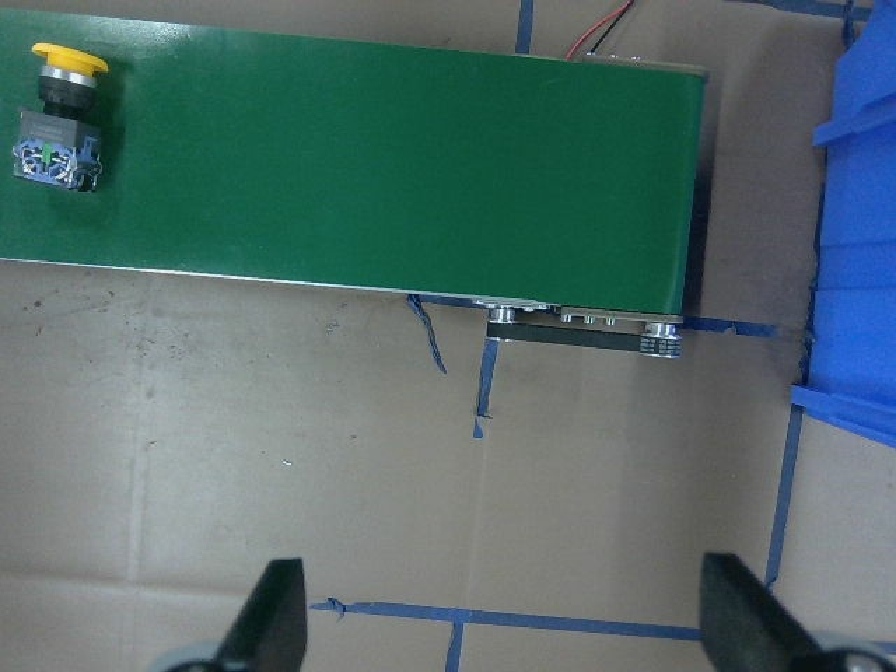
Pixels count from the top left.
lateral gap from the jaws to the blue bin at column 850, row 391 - 25.4 centimeters right
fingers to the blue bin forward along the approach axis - 27.5 centimeters
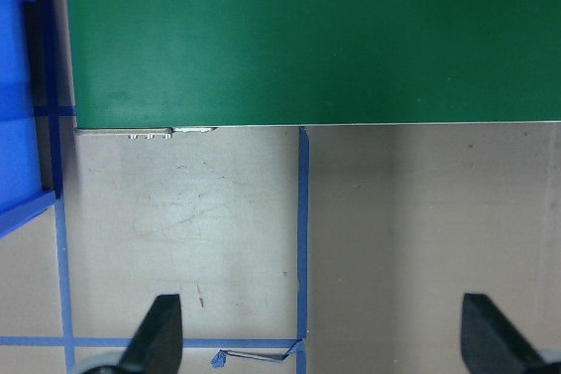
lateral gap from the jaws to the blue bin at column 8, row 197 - 25.3 centimeters left
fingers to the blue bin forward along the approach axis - 22.6 centimeters
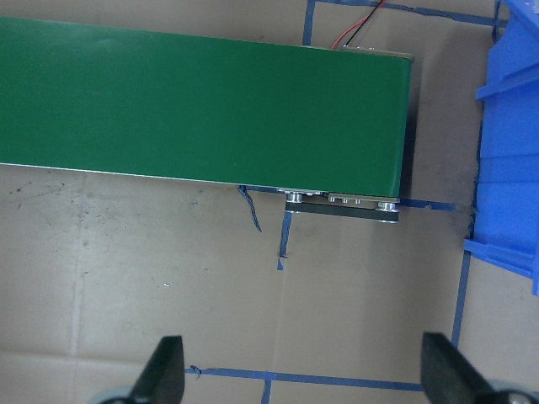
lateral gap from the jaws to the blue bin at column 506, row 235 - 24.6 centimeters right
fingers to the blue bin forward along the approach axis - 27.1 centimeters
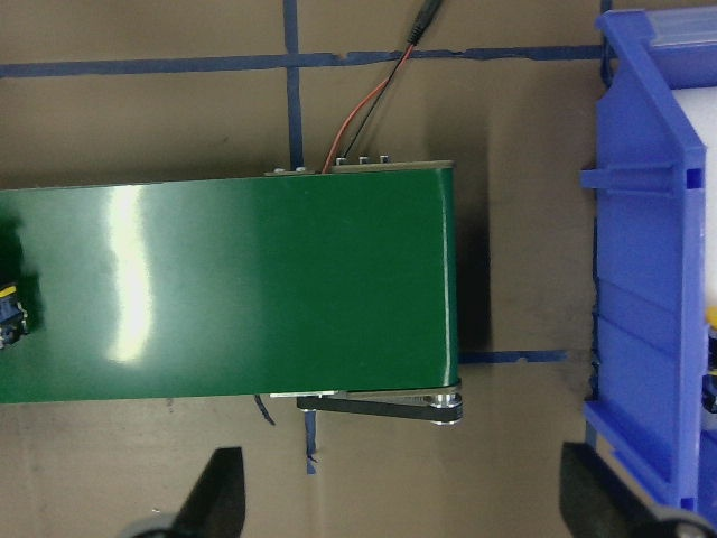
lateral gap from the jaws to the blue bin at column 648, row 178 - 15.9 centimeters right
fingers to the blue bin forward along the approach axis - 16.2 centimeters
